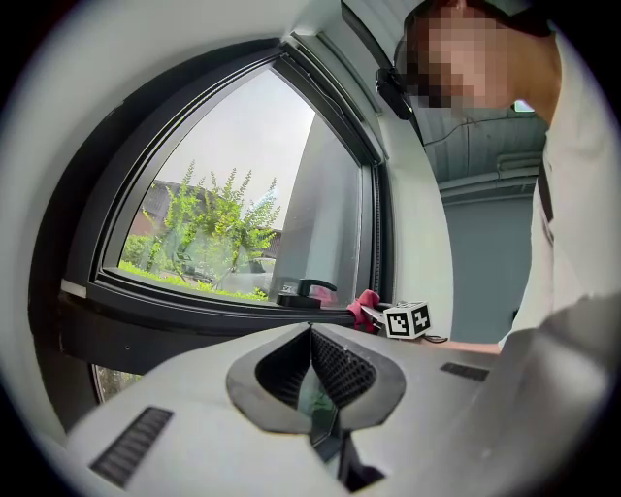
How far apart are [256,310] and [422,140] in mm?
1987

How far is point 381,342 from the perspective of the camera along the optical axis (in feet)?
0.23

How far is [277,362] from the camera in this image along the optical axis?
0.226ft

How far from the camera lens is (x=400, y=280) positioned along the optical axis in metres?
0.52

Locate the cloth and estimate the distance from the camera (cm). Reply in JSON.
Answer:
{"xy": [367, 301], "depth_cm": 41.1}

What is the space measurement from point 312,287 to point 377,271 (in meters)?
0.32

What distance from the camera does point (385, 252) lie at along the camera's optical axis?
0.56 m

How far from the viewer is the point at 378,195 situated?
2.048 ft

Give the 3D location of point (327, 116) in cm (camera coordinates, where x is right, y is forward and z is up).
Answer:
(8.3, 50.2, 58.2)

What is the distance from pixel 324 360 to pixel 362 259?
0.53 metres

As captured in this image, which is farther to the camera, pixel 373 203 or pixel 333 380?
pixel 373 203

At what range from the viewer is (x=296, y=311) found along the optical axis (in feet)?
0.84

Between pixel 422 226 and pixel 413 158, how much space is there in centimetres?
41.1

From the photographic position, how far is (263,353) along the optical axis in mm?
64

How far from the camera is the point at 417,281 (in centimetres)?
47.5

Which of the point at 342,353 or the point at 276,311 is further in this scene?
the point at 276,311

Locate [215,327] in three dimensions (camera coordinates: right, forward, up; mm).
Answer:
(-103, 136, -86)

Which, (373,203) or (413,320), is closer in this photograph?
(413,320)
